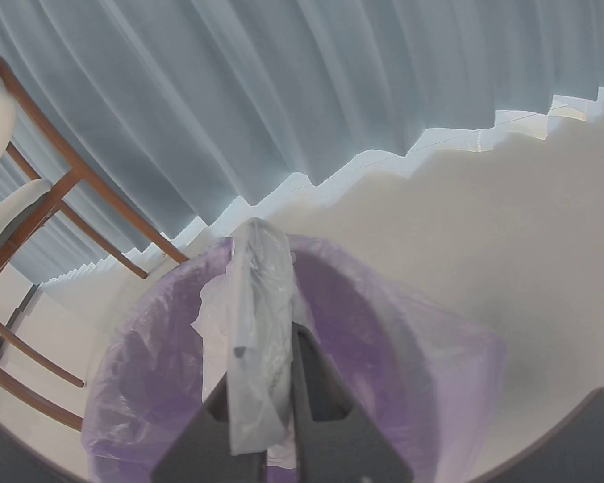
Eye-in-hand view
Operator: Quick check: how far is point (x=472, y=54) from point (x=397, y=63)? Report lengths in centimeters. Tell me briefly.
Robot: Straight-line distance, point (x=472, y=54) to point (x=397, y=63): 15.7 cm.
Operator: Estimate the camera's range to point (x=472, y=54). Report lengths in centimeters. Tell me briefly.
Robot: The camera is separated from point (x=472, y=54) by 29.7 cm.
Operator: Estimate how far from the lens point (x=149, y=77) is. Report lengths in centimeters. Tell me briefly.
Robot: Measured from the camera, point (x=149, y=77) is 41.6 cm away.
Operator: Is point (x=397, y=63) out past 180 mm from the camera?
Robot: Yes.
